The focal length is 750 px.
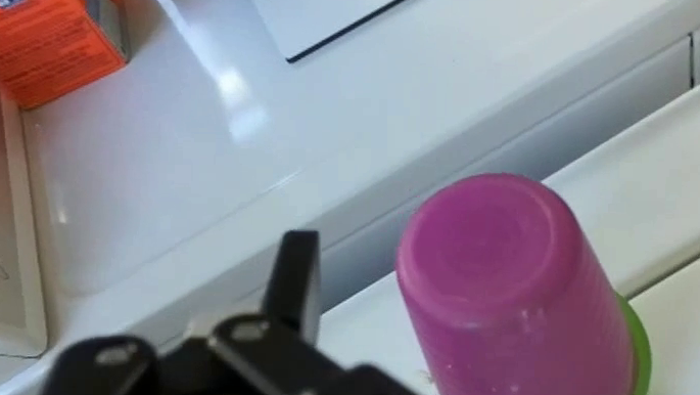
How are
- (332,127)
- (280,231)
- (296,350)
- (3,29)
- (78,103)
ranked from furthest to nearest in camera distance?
(78,103) → (3,29) → (332,127) → (280,231) → (296,350)

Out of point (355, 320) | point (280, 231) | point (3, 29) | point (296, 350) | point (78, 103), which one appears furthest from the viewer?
point (78, 103)

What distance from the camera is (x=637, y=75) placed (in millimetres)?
500

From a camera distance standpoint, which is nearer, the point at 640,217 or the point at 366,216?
the point at 640,217

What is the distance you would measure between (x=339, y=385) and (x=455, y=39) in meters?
0.454

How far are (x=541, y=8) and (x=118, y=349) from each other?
458 millimetres

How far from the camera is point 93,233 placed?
53.8cm

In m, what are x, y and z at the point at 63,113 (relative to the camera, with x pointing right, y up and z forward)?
(-0.239, 0.071, 0.634)

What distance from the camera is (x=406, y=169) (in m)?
0.477

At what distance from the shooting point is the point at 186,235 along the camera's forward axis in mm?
505

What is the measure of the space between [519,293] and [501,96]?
0.941 ft

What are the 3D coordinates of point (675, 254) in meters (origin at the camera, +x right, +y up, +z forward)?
(0.167, -0.029, 0.380)

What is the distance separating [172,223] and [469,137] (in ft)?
0.686

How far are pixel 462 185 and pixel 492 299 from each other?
43 millimetres

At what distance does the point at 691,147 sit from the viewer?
1.342 feet

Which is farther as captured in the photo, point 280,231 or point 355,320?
point 280,231

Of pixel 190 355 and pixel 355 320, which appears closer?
pixel 190 355

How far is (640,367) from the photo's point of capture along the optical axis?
27.2cm

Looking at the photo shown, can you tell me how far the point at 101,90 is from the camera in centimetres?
63.5

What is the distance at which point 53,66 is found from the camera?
24.65 inches

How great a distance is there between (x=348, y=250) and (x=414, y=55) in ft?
0.475

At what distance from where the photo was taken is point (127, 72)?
0.638 m

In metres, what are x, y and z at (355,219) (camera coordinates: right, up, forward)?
(0.004, -0.014, 0.489)
